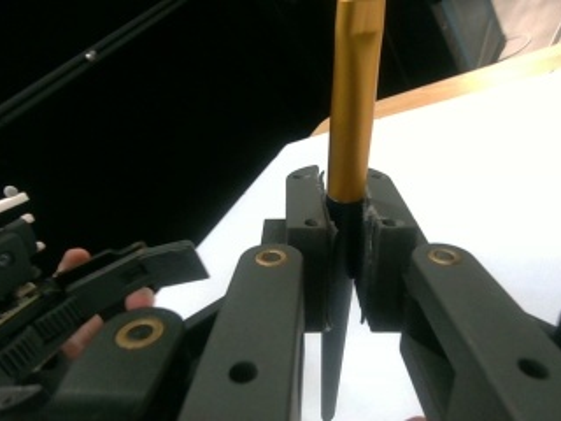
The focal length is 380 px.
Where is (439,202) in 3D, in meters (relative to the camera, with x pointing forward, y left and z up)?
(0.298, -0.128, 0.006)

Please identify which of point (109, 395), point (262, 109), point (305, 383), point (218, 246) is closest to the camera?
point (109, 395)

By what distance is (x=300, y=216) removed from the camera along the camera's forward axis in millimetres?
88

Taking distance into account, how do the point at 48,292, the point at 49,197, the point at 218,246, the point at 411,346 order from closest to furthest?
1. the point at 411,346
2. the point at 48,292
3. the point at 218,246
4. the point at 49,197

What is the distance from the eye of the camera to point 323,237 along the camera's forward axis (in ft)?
0.272

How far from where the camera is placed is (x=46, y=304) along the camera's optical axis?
0.695 ft

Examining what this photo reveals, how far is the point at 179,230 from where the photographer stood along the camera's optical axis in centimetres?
121.7

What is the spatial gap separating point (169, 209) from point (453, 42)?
1.199m

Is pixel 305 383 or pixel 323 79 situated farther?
pixel 323 79

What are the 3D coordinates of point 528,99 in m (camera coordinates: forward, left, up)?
(0.324, -0.222, 0.100)

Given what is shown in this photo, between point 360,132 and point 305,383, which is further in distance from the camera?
point 305,383

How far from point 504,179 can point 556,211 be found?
0.053 m

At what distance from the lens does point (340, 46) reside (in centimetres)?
8.1

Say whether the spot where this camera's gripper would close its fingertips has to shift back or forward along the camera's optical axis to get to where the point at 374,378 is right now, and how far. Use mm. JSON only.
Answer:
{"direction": "forward", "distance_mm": 109}

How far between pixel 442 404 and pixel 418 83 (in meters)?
1.503

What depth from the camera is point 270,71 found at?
1439mm

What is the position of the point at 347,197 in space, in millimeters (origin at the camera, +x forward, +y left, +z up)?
(95, -17, 3)

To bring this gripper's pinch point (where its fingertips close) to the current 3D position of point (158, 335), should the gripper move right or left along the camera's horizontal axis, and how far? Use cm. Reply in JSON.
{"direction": "left", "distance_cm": 3.5}

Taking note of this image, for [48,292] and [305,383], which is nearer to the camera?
[48,292]

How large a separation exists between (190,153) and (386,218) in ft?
4.008

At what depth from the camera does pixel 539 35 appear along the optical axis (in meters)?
1.764

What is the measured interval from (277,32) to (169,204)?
2.479 ft

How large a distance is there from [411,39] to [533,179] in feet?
4.144

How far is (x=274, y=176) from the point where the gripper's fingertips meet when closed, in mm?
460

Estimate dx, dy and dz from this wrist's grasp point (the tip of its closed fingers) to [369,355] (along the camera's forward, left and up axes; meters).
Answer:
(0.124, -0.039, -0.084)

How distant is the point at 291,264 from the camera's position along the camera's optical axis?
7.3cm

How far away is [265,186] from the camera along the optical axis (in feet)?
1.822
